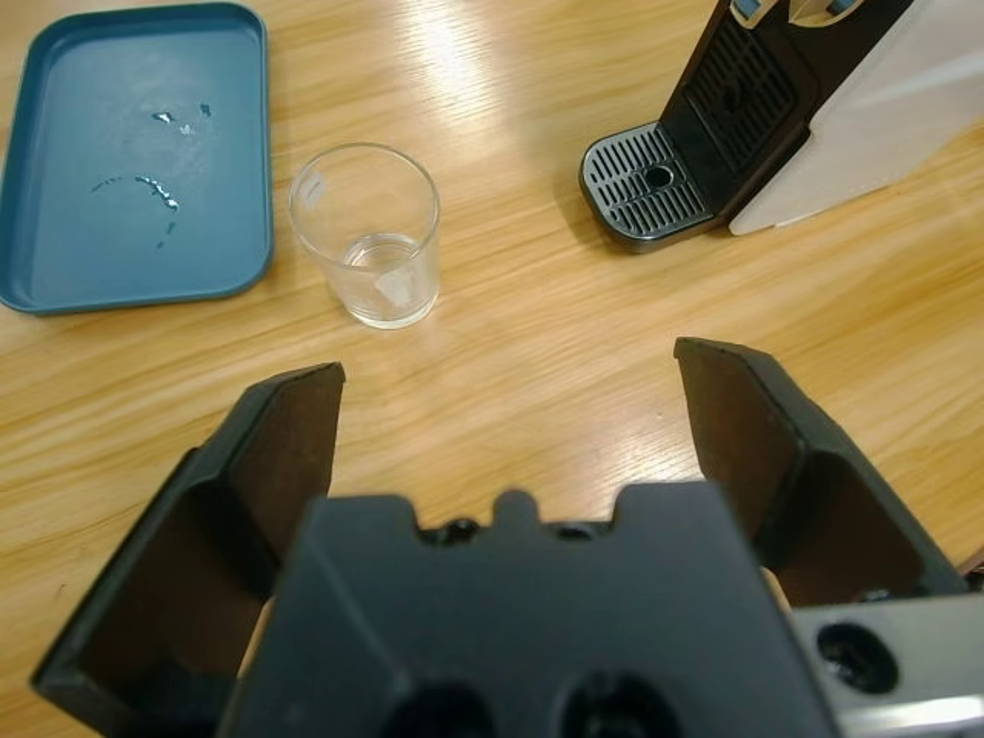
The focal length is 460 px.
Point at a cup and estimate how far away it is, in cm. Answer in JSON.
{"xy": [363, 200], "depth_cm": 29.1}
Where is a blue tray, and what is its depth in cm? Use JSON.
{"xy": [134, 199], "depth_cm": 29.5}
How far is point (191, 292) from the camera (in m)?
0.28
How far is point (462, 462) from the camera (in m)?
0.28
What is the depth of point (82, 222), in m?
0.29
